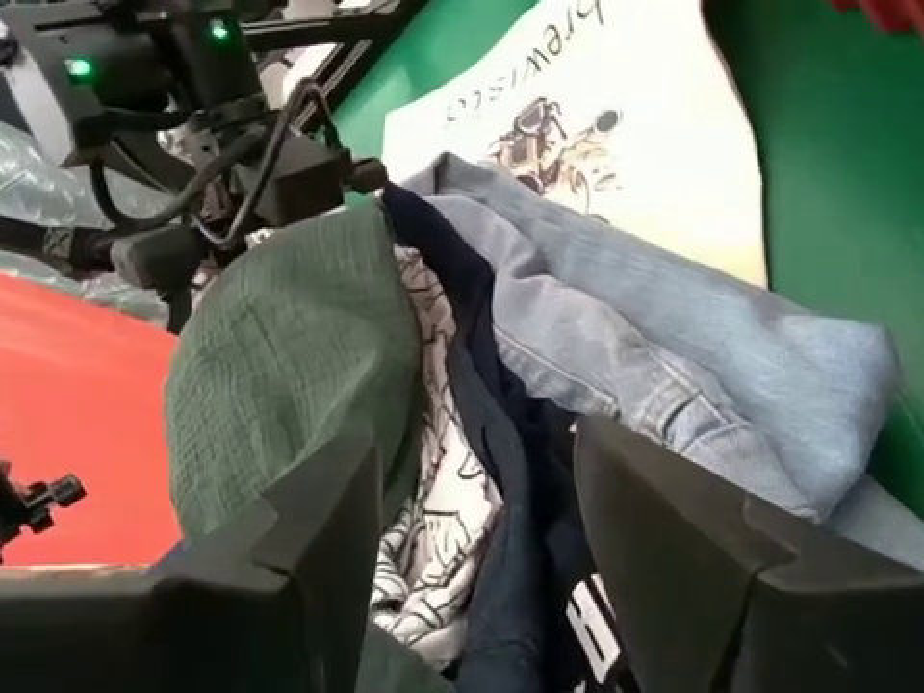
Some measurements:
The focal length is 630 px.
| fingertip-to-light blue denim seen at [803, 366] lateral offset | 4.3 inches right |
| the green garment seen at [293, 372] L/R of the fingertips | left |
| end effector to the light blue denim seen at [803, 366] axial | 3.2 inches |
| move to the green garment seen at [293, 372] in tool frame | 2.6 inches left; 2.2 inches down; 6.6 inches forward |
